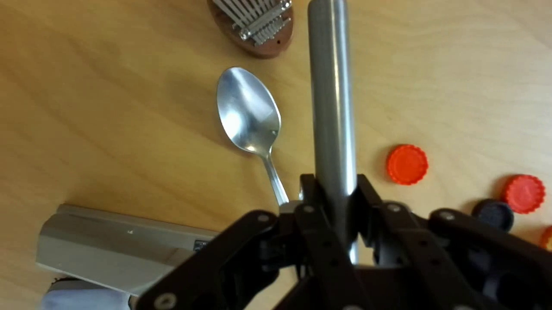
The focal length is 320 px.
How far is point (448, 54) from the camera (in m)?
0.240
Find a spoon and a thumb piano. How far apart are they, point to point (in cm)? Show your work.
Spoon: at (247, 110), depth ≈ 22.8 cm
Thumb piano: at (263, 26), depth ≈ 21.8 cm
Gap in the image plane ≈ 5.8 cm
Depth gap = 22.8 − 21.8 = 1.0 cm
Straight-line distance = √(gap in the image plane² + depth gap²) = √(5.8² + 1.0²) = 5.9 cm
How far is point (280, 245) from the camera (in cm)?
12.0
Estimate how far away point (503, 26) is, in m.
0.239
